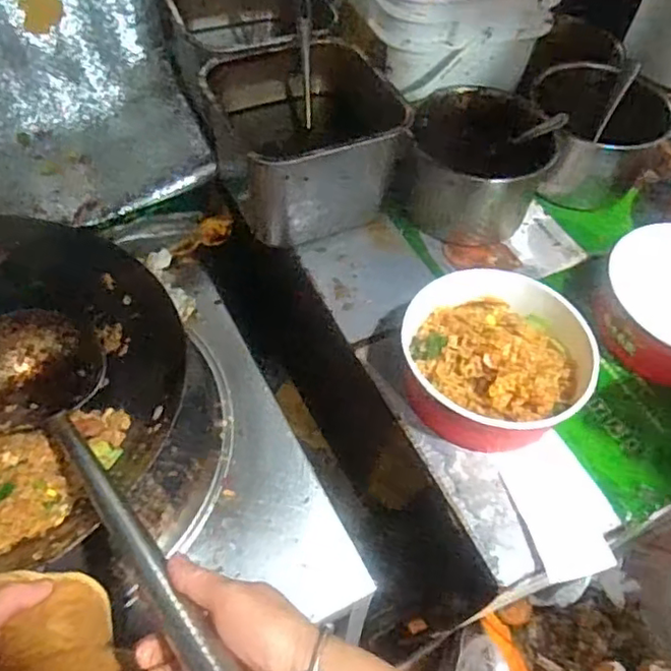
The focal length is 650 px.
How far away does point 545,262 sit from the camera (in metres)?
0.691

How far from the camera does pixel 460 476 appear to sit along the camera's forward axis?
1.755 ft

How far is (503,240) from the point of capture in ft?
2.288

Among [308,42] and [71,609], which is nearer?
[71,609]

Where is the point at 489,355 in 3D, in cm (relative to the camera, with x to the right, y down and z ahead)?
(12.8, 1.6, 53.8)

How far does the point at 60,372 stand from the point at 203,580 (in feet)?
1.167

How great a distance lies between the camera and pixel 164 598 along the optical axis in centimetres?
37.7

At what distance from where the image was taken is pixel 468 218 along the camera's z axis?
0.684 meters

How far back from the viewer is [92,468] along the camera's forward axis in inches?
19.57

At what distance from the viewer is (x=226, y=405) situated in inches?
27.13

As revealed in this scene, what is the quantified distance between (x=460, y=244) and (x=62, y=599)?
49.9 centimetres

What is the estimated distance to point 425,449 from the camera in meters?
0.546

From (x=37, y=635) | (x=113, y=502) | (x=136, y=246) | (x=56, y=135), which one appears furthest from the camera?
(x=56, y=135)

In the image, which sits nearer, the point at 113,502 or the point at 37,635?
the point at 37,635

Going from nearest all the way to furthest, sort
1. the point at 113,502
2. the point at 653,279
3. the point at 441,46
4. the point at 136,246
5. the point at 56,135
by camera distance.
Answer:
1. the point at 113,502
2. the point at 653,279
3. the point at 441,46
4. the point at 136,246
5. the point at 56,135

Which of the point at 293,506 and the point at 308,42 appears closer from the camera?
the point at 293,506

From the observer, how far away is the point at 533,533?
1.666ft

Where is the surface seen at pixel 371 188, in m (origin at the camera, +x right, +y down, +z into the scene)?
(0.037, -0.152, 0.670)

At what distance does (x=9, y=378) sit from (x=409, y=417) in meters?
0.387

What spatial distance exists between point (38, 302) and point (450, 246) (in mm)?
438

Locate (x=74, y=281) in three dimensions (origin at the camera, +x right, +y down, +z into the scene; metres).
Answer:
(-0.272, -0.057, 0.676)

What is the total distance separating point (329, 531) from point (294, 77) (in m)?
0.485

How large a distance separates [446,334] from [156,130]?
50.2 centimetres
